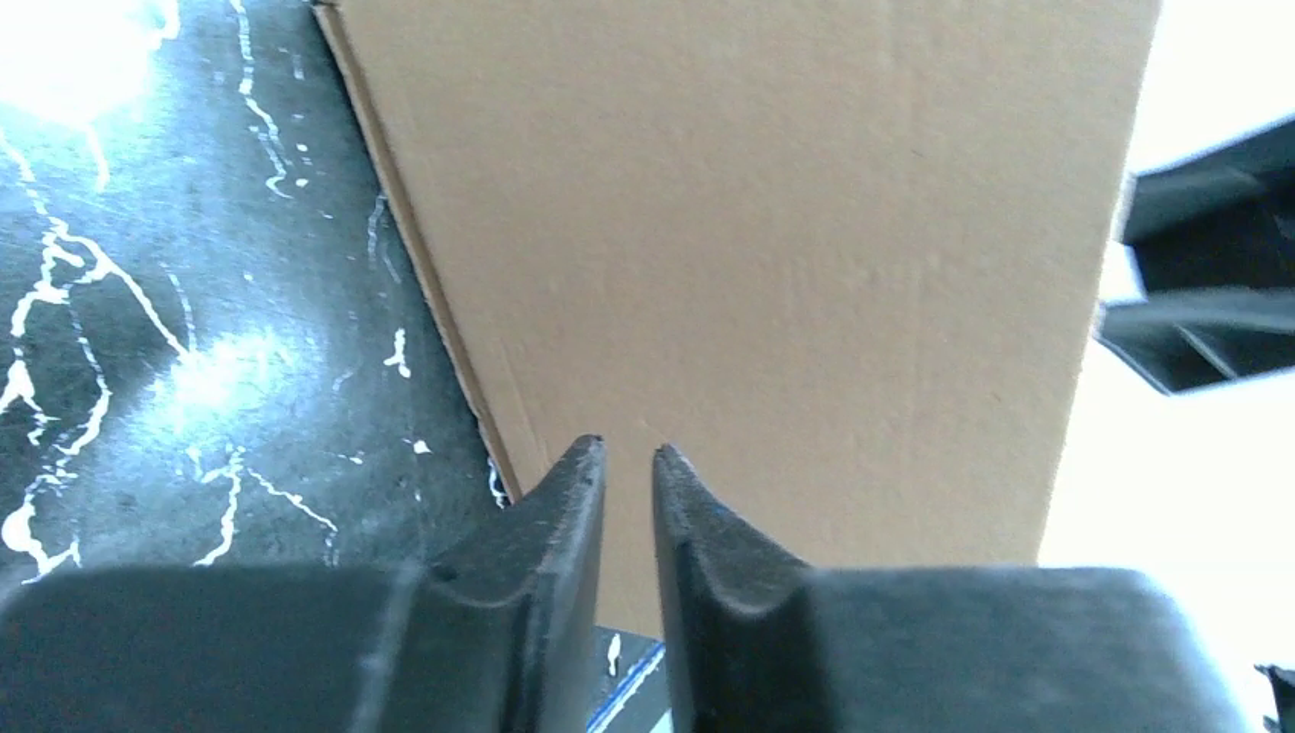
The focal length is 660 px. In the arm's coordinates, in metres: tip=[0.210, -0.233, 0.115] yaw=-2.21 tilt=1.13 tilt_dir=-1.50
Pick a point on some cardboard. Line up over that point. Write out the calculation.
Cardboard: at (753, 206)
Going straight down, the gripper lands at: (345, 387)
Error right in the image ~ 0.036 m
Error up in the image ~ 0.053 m
Image right, in the arm's axes = (cos(yaw), sin(yaw)) = (cos(-2.21), sin(-2.21)) = (-0.597, -0.803)
Image up, in the arm's axes = (-sin(yaw), cos(yaw)) = (0.803, -0.597)
Move = error right * image right + error up * image up = 0.036 * (-0.597, -0.803) + 0.053 * (0.803, -0.597) = (0.021, -0.061) m
New position = tip + move = (0.210, -0.233) + (0.021, -0.061) = (0.231, -0.294) m
Distance to move = sqrt(0.021**2 + (-0.061)**2) = 0.065 m
Lined up before moving (within 0.02 m)? 0.065 >= 0.02, so no
